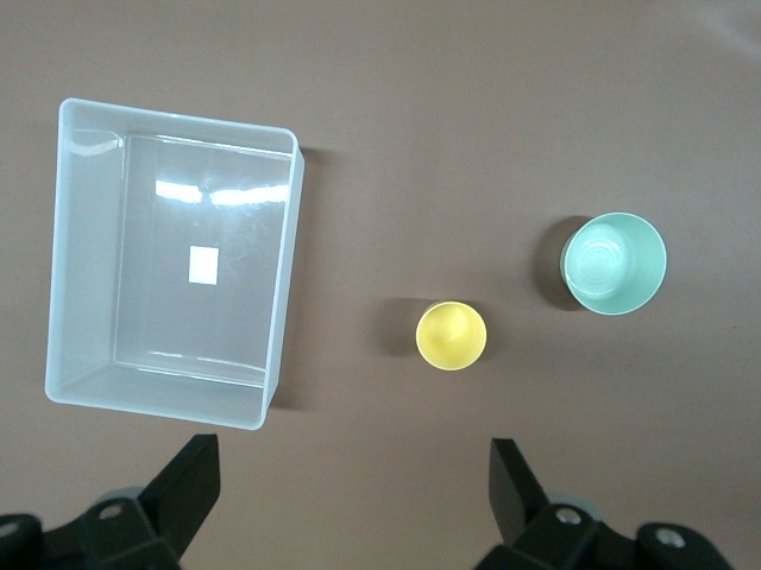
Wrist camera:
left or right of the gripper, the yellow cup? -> right
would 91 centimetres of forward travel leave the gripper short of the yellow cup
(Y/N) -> N.
